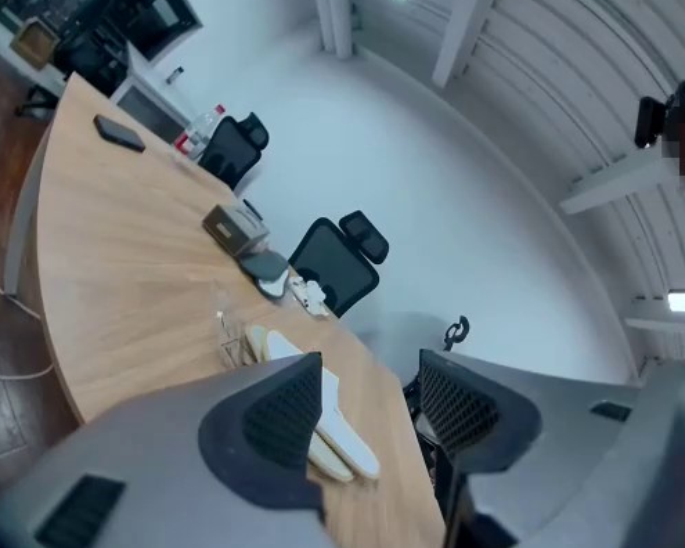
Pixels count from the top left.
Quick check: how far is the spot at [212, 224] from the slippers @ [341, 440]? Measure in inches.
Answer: My estimate is 20.3 inches.
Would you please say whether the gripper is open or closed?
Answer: It is open
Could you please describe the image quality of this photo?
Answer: Slightly soft, with wide-angle distortion
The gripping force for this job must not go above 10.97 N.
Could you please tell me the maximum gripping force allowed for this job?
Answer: The maximum gripping force allowed is 10.97 N.
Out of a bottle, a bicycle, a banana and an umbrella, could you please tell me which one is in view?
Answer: Bottle
